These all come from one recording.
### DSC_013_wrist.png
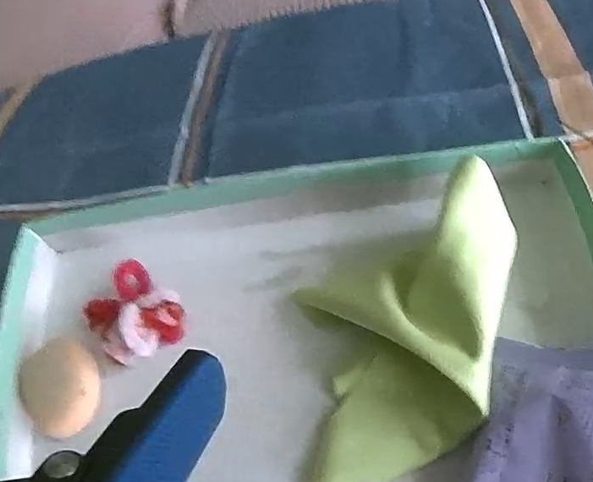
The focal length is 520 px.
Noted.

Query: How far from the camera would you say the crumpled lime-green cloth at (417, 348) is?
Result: Around 172mm.
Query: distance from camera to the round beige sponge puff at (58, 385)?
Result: 230mm.
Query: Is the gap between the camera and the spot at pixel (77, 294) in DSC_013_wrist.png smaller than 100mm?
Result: no
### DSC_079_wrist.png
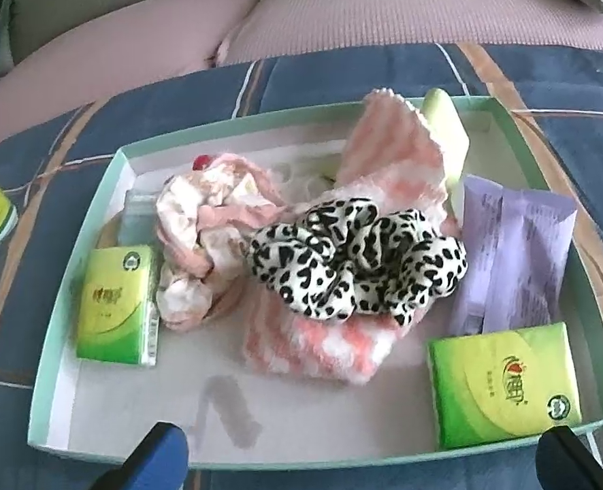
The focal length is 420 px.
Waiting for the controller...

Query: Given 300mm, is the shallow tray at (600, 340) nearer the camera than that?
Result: yes
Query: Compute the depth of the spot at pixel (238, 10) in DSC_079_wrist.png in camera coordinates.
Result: Depth: 716mm.
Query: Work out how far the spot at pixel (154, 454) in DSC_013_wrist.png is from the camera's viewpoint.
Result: It's 85mm away.
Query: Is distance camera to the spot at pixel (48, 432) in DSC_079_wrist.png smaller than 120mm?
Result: no
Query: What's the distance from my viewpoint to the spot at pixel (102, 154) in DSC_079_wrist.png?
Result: Estimated at 362mm.
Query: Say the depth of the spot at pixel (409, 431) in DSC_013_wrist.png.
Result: Depth: 183mm.
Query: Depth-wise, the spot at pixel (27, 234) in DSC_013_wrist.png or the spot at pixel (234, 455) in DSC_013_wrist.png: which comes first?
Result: Closer: the spot at pixel (234, 455) in DSC_013_wrist.png
